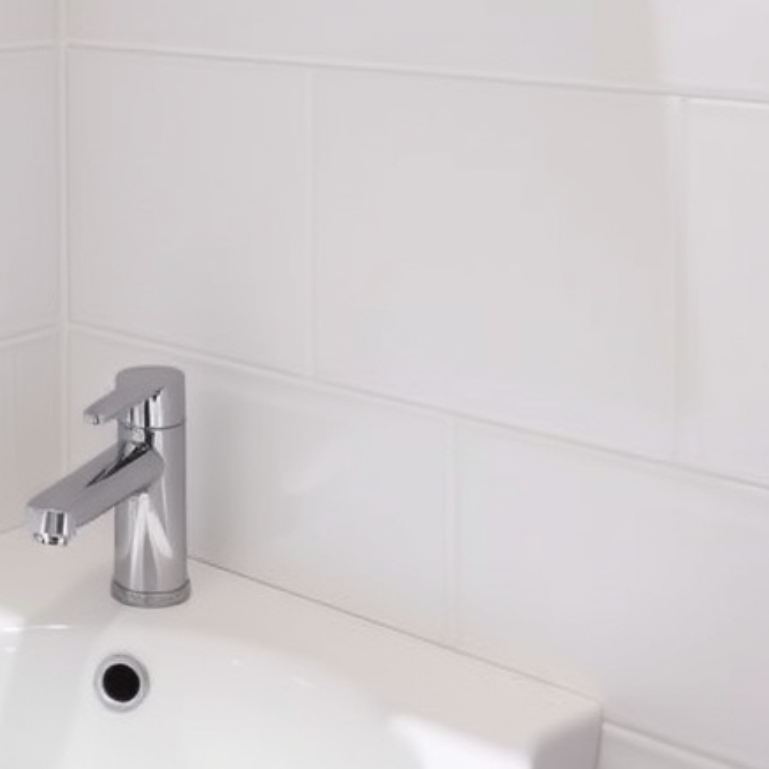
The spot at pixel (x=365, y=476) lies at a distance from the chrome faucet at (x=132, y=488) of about 0.14 m.
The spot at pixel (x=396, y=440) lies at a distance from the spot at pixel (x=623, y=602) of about 0.17 m.
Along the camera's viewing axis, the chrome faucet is 1.63 m out.
